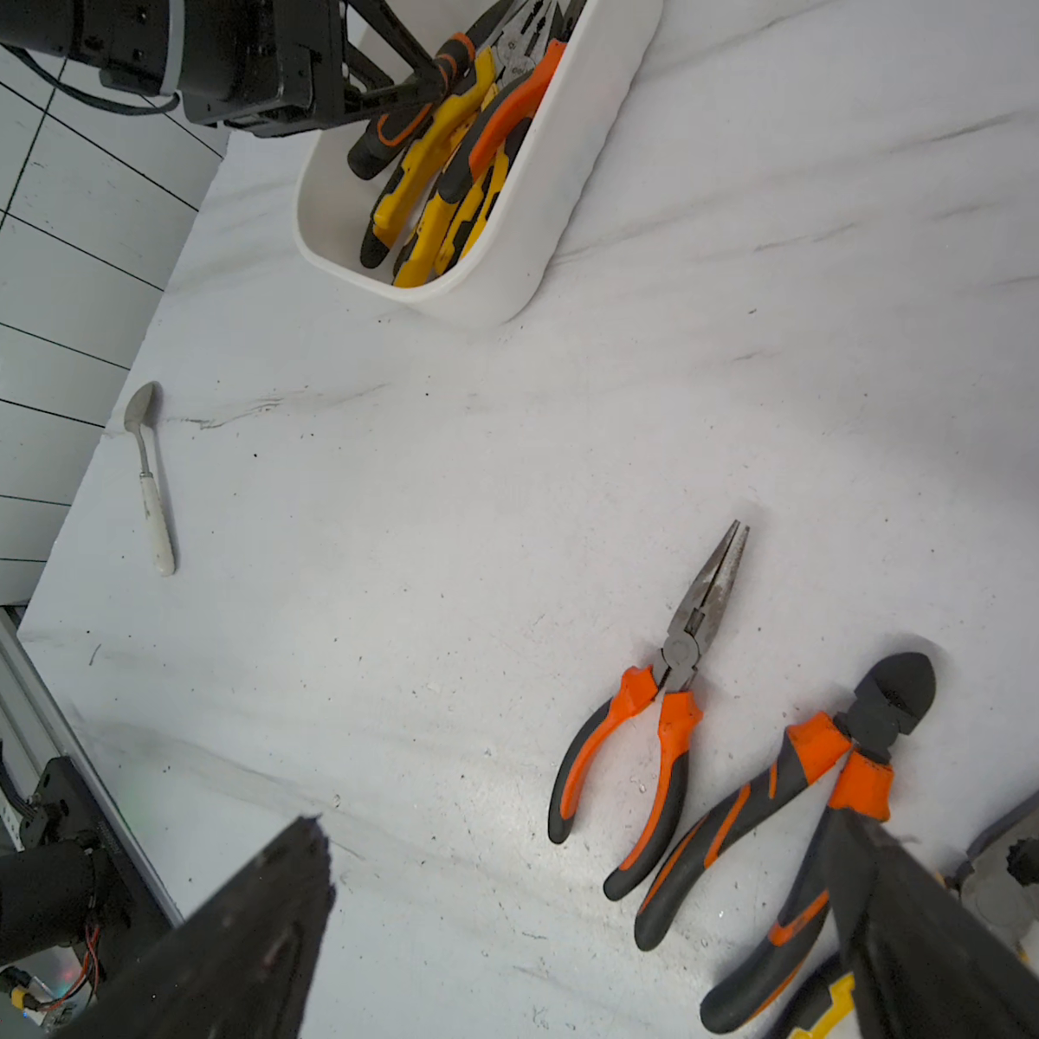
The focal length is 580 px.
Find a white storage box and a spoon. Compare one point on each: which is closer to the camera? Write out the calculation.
White storage box: at (487, 287), depth ≈ 30.2 cm
Spoon: at (134, 420), depth ≈ 49.1 cm
Comparison: 30.2 < 49.1
Closer to the camera: white storage box
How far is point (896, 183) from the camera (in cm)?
26.4
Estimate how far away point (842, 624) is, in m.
0.245
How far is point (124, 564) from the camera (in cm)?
48.6
